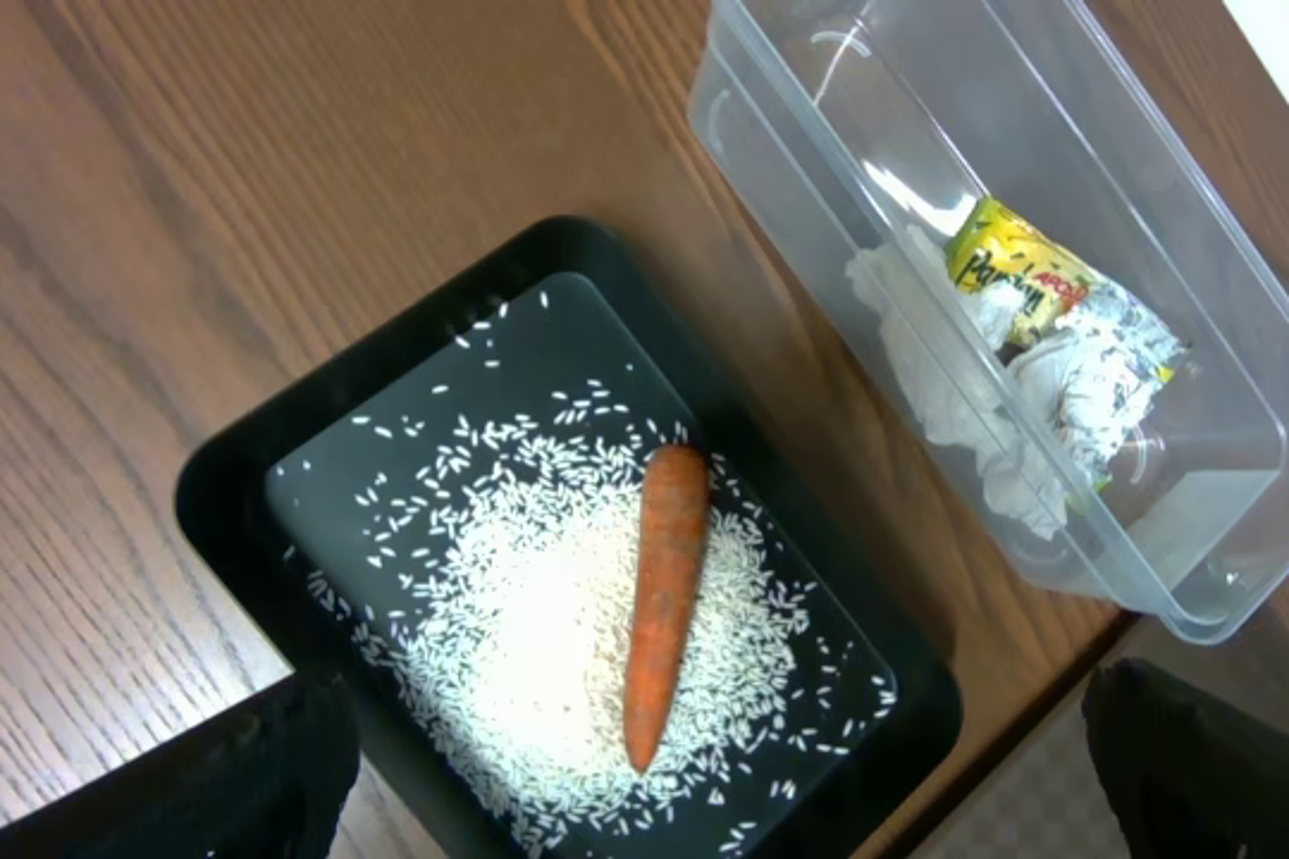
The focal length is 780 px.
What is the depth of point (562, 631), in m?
0.320
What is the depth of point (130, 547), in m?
0.290
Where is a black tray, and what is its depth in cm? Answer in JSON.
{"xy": [251, 499], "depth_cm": 29.8}
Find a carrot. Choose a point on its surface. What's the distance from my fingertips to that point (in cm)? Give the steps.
Where the fingertips would meet: pixel (709, 705), depth: about 9.5 cm
Carrot: pixel (671, 545), depth: about 31.1 cm
Ahead = object depth - fingertip depth = 31.1 - 9.5 = 21.6 cm
Right of the fingertips: about -1.7 cm
Down from the fingertips: about 1.2 cm
Distance = sqrt(ahead^2 + right^2 + down^2) = sqrt(21.6^2 + (-1.7)^2 + 1.2^2) = 21.7 cm
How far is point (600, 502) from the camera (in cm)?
33.0
